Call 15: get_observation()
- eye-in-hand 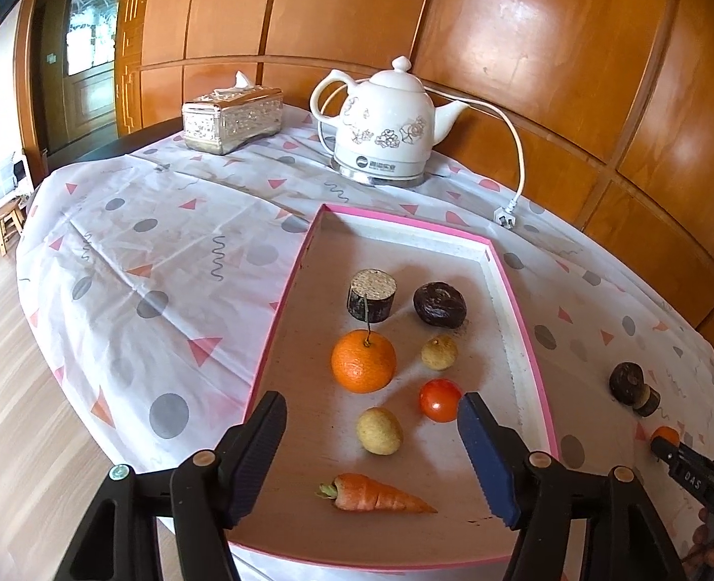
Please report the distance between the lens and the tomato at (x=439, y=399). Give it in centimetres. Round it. approx. 18 cm
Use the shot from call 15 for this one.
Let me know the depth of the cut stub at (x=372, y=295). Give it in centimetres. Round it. approx. 23 cm
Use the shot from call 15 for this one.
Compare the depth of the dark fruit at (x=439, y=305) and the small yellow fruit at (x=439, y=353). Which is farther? the dark fruit
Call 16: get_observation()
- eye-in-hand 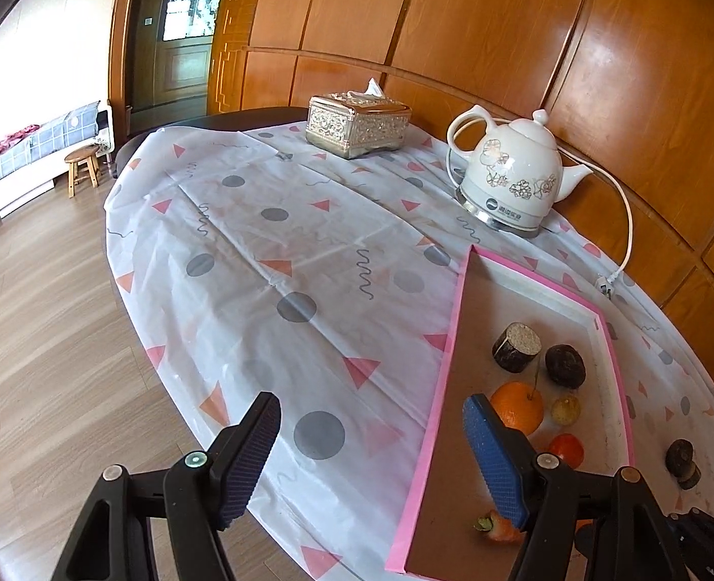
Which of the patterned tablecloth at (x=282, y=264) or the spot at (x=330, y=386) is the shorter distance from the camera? the spot at (x=330, y=386)
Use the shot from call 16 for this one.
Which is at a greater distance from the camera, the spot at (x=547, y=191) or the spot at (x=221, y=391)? the spot at (x=547, y=191)
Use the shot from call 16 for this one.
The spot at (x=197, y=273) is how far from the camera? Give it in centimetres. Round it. approx. 25 cm
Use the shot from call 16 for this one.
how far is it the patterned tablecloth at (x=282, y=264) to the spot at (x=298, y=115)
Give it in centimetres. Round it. approx. 57 cm
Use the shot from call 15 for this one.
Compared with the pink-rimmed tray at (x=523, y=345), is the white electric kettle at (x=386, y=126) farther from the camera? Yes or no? yes
